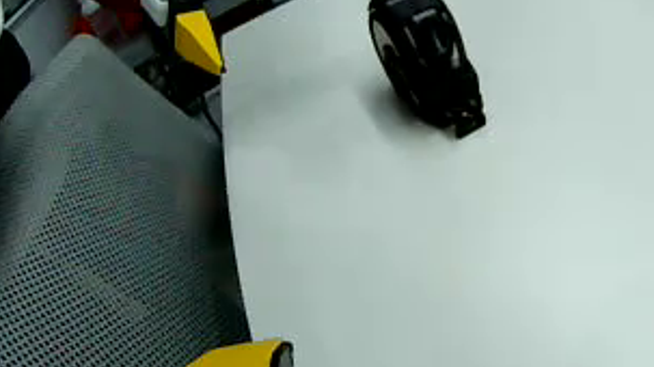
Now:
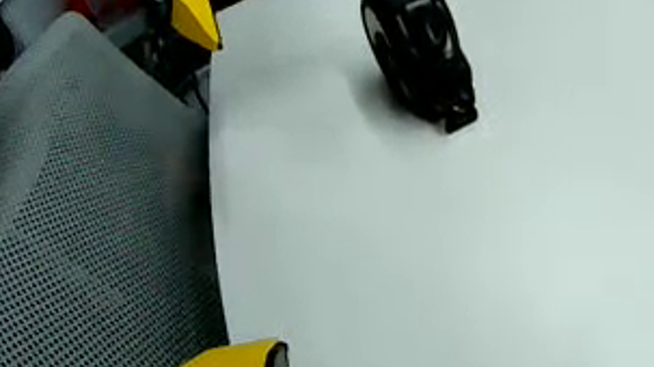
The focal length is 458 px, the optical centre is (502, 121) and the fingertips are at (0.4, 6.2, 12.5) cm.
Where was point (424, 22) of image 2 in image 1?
[431, 33]
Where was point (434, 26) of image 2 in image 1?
[441, 37]
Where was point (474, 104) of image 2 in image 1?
[482, 109]
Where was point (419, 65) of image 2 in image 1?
[428, 75]
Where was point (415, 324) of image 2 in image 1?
[426, 324]
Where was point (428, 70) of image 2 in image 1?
[436, 79]
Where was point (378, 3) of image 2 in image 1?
[386, 16]
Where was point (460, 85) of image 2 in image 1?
[468, 92]
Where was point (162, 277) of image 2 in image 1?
[185, 289]
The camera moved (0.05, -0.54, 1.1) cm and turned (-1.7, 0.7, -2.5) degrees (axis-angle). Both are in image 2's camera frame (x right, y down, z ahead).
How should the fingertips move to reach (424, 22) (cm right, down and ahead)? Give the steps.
In image 1: (431, 33)
Lens distortion: small
Corrected for the turn = (431, 33) rotated by (1.7, -0.7, 2.5) degrees = (429, 15)
Shift in y = 15 − 22 = -7 px, too small to triangulate
Depth ≈ 26.5 cm
Right of the camera ≈ -4.6 cm
Down from the camera ≈ -5.9 cm
From the fingertips = (right, down, depth) − fingertips = (-4.6, -5.9, 26.5) − (0.4, 6.2, 12.5) = (-5.0, -12.1, 14.0) cm
Between the fingers? no
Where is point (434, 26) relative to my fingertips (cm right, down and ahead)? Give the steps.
In image 1: (441, 37)
Lens distortion: small
Corrected for the turn = (441, 37) rotated by (1.7, -0.7, 2.5) degrees = (439, 20)
Shift in y = 20 − 26 = -6 px, too small to triangulate
Depth ≈ 26.8 cm
Right of the camera = (x − centre x) × depth ÷ focal length = (434 − 502) × 26.8 ÷ 458 = -4.0 cm
Down from the camera = (y − centre y) × depth ÷ focal length = (26 − 121) × 26.8 ÷ 458 = -5.6 cm
From the fingertips = (right, down, depth) − fingertips = (-4.0, -5.6, 26.8) − (0.4, 6.2, 12.5) = (-4.4, -11.8, 14.3) cm
Between the fingers? no
